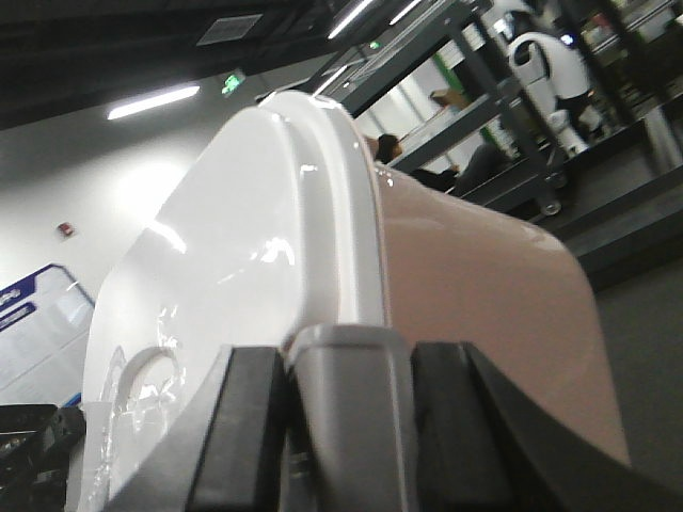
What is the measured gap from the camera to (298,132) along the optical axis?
18.4 centimetres

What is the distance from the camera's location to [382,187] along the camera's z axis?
18.6 cm

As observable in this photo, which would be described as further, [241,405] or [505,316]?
[505,316]

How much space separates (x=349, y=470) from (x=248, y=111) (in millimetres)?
162

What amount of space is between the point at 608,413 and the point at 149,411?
21.4 centimetres

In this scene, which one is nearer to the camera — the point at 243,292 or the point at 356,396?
the point at 356,396

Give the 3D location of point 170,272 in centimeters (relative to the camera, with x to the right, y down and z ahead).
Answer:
(-7.7, 1.6, 23.8)

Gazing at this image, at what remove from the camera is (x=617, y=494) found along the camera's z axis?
6.5 centimetres

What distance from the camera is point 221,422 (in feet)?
0.273

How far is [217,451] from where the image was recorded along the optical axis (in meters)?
0.076

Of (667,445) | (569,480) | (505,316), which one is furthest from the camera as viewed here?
(667,445)

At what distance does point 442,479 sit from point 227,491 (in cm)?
2.9

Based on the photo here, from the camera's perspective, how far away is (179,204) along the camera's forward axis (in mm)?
249

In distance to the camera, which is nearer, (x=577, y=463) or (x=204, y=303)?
(x=577, y=463)

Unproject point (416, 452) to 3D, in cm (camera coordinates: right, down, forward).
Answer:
(1.3, 3.7, 9.1)

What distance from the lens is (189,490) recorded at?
0.068m

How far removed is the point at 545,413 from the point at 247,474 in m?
0.048

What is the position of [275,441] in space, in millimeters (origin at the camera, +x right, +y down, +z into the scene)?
(-11, 33, 86)

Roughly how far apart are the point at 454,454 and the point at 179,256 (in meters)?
0.181

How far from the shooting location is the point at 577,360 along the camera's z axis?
0.251 m

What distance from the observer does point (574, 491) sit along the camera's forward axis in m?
0.066

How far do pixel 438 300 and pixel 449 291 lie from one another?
11 millimetres

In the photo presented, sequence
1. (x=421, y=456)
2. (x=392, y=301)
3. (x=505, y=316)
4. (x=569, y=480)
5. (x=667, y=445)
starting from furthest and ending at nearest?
(x=667, y=445), (x=505, y=316), (x=392, y=301), (x=421, y=456), (x=569, y=480)
